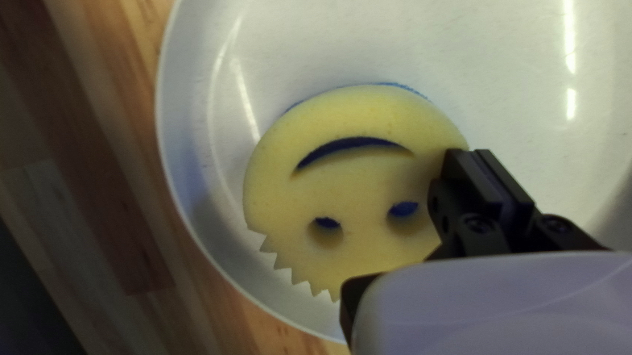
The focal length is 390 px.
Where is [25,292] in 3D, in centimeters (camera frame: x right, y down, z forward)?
(-23.7, 9.4, 31.3)

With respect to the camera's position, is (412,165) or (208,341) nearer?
(412,165)

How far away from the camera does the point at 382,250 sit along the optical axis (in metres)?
0.177

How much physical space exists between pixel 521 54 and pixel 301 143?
11.2 centimetres

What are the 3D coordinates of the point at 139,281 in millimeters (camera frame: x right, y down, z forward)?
(-110, 65, 240)

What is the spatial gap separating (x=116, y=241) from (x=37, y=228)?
0.046 metres

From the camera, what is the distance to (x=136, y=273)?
0.237 meters

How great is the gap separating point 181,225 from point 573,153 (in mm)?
214

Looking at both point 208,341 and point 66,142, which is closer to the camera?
point 66,142

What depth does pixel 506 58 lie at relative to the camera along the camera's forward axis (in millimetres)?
181

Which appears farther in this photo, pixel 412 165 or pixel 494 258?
pixel 412 165

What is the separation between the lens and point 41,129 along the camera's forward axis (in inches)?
7.99

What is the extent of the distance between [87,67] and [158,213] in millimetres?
84

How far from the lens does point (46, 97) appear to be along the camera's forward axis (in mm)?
196

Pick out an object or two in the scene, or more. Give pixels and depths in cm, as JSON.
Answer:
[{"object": "sponge", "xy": [356, 193], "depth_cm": 16.5}, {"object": "white plate", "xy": [500, 49], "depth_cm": 18.0}]

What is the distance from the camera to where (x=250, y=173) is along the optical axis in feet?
0.541

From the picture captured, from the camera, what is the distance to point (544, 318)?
6.7 centimetres

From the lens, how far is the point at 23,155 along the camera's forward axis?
0.209 metres
